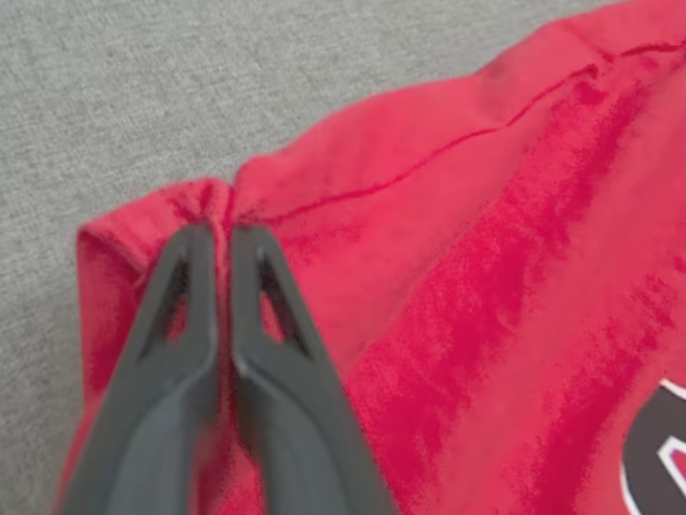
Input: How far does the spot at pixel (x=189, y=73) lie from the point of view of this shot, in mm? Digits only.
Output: 191
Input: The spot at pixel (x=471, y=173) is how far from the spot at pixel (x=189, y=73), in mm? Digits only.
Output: 80
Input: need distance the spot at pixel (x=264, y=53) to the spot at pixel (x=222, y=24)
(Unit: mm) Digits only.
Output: 15
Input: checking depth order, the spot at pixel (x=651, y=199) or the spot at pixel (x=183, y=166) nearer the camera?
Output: spot at pixel (x=183, y=166)
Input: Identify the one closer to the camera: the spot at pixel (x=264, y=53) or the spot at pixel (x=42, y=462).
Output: spot at pixel (x=42, y=462)
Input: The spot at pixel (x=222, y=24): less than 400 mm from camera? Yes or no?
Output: Yes
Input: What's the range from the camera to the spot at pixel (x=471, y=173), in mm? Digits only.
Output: 191
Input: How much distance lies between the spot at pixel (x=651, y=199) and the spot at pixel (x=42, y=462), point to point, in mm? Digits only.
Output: 170
